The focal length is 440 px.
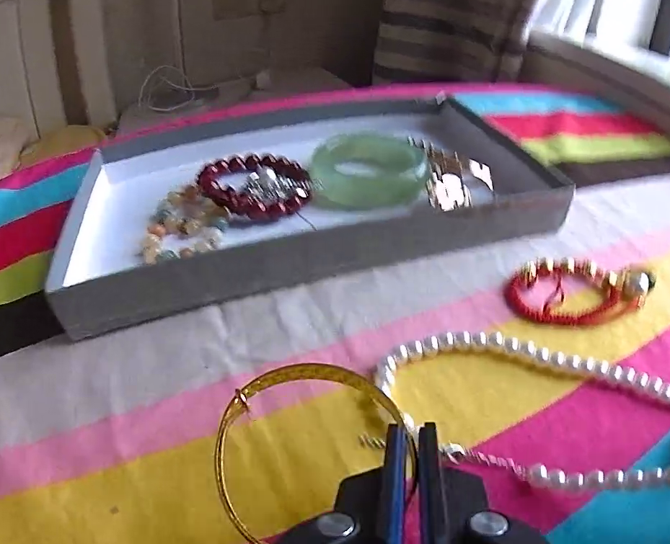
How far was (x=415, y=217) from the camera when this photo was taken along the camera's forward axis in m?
0.211

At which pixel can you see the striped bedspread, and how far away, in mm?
(54, 504), 131 mm

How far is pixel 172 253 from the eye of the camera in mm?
226

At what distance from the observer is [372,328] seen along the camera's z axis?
0.641ft

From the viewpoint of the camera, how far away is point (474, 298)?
20.9 cm

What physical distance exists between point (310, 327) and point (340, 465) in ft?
0.222

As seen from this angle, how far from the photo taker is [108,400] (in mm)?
169

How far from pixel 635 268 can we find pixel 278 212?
216 millimetres

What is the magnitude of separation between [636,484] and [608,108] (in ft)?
1.778

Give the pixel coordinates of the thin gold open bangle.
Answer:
(299, 425)

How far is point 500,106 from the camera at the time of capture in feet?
1.442

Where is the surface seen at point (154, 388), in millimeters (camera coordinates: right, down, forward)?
(-78, 46, 174)

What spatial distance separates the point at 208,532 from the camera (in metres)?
0.127

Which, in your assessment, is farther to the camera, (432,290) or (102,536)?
(432,290)

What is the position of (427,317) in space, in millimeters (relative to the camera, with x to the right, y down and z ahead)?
(42, 21, 200)

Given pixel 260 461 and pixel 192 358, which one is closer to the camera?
pixel 260 461

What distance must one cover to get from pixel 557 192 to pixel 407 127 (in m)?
0.165

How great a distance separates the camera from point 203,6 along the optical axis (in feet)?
2.898

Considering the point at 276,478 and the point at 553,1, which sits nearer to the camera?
the point at 276,478
